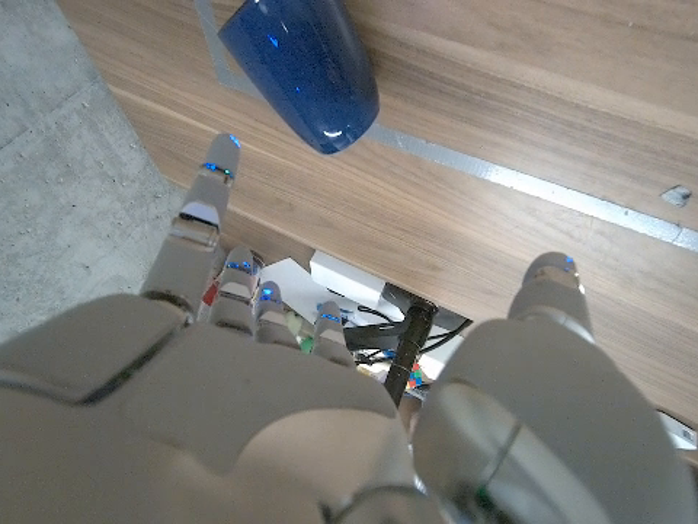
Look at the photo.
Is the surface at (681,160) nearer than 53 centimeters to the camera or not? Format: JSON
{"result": true}
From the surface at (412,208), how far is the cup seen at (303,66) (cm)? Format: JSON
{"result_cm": 19.8}
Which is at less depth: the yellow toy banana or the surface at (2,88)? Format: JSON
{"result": null}
